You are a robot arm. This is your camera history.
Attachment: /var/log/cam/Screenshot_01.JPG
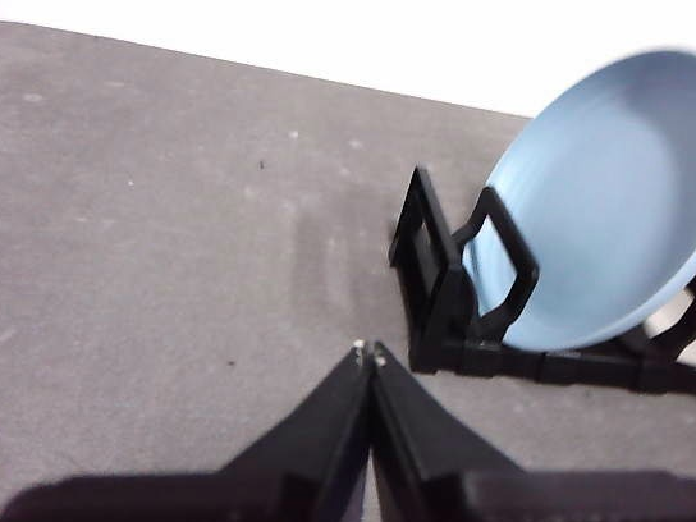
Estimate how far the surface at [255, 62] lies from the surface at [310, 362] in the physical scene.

The direct distance between the surface at [310, 362] and the surface at [255, 62] works out to 51.7 cm.

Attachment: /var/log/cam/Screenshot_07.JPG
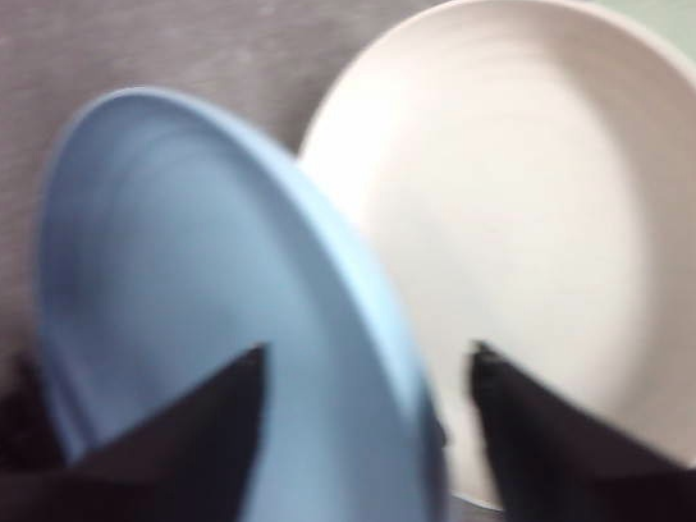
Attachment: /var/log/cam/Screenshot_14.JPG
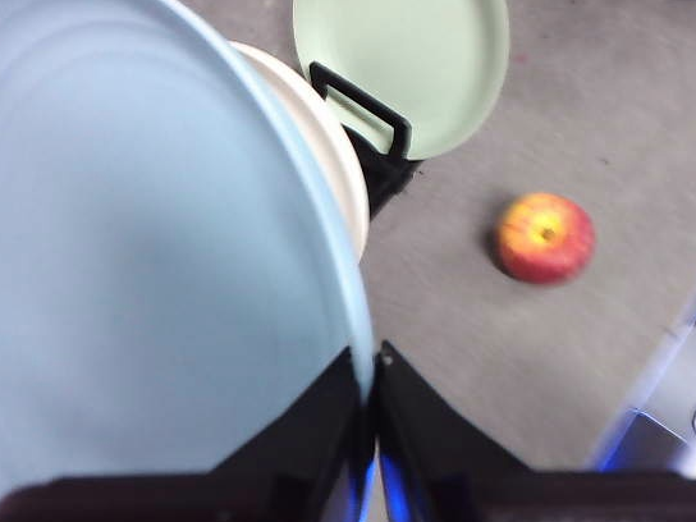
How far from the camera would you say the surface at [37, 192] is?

The surface at [37, 192] lies at roughly 18.6 cm from the camera.

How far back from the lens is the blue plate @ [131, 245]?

Relative to the camera, the blue plate @ [131, 245] sits at a depth of 17.3 cm.

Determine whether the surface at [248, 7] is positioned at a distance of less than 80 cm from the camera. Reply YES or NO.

YES

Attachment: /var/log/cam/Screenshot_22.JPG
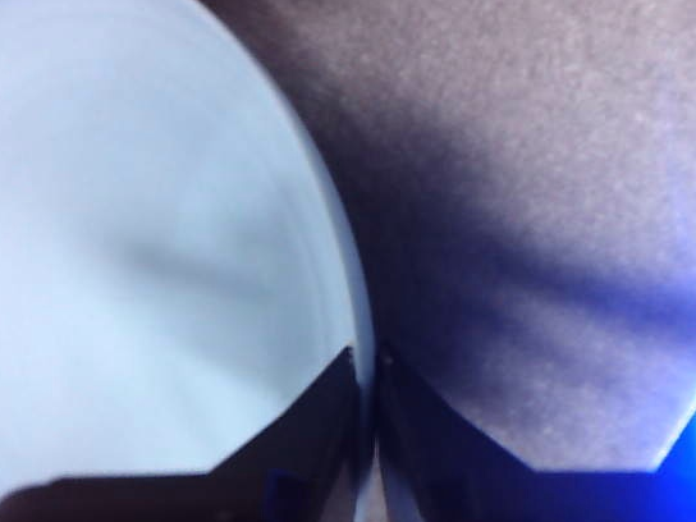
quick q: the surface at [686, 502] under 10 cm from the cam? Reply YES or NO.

YES

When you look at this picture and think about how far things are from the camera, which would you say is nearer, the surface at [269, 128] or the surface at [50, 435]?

Weighing the surface at [269, 128] against the surface at [50, 435] for camera distance, the nearer is the surface at [269, 128].

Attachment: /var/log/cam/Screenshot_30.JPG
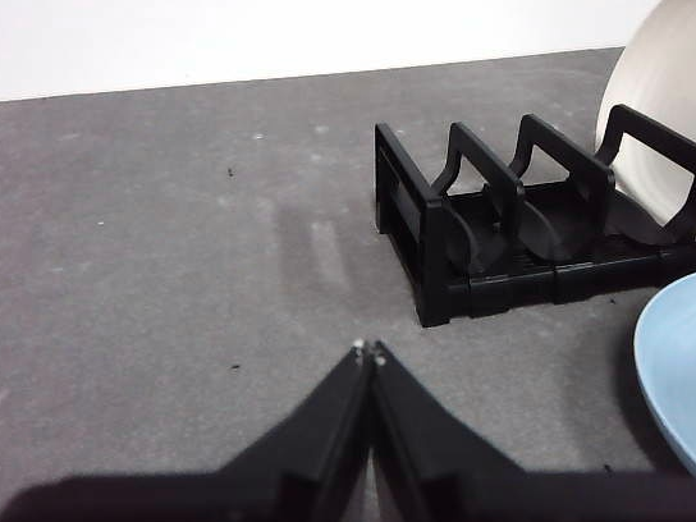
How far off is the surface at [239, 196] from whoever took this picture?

Along the camera's viewing axis, the surface at [239, 196] is 46.6 cm out.

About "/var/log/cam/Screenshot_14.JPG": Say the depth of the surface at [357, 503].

Looking through the camera, the surface at [357, 503] is about 11.5 cm away.

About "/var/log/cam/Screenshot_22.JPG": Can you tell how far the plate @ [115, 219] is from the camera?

The camera is separated from the plate @ [115, 219] by 17.2 cm.

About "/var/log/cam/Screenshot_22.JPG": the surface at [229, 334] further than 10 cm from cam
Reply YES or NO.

YES

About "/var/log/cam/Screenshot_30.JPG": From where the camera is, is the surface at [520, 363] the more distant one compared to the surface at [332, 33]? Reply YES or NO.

NO

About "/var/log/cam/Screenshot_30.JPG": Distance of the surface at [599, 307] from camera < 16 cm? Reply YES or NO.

NO

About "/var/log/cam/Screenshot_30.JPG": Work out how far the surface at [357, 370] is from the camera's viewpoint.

The surface at [357, 370] has a depth from the camera of 11.4 cm.

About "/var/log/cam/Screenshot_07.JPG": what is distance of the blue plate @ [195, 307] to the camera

The blue plate @ [195, 307] appears at a camera distance of 18.6 cm.

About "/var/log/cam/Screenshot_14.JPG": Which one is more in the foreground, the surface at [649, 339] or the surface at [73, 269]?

In the depth comparison of the surface at [649, 339] and the surface at [73, 269], the closer one is the surface at [73, 269].

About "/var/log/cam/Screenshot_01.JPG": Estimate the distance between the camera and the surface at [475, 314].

Seen from the camera, the surface at [475, 314] lies at a depth of 35.5 cm.

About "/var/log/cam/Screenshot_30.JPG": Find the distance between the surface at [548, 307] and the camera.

The camera sees the surface at [548, 307] at a depth of 33.4 cm.

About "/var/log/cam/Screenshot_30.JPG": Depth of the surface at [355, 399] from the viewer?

The camera is separated from the surface at [355, 399] by 10.4 cm.

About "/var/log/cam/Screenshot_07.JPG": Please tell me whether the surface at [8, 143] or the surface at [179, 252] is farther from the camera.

Of the two, the surface at [8, 143] and the surface at [179, 252], the farther is the surface at [8, 143].

